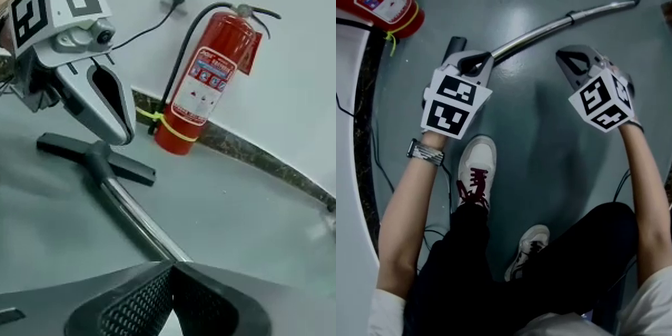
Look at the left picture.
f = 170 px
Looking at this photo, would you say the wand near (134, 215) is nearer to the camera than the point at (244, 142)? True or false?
True
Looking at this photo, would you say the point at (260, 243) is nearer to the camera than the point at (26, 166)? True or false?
False
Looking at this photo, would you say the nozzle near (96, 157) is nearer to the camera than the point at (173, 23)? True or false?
True
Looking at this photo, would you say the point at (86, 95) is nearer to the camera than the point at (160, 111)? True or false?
True
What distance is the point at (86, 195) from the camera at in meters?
0.29 m
